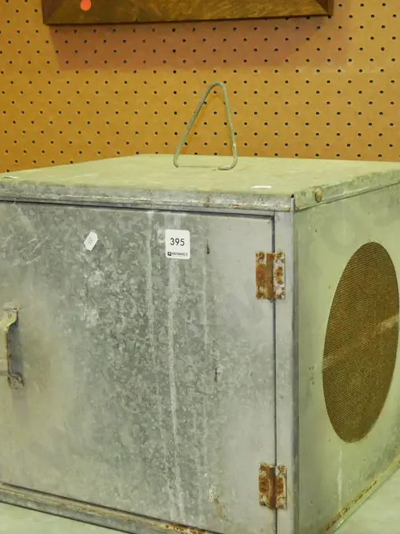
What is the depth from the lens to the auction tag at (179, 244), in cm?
90.7
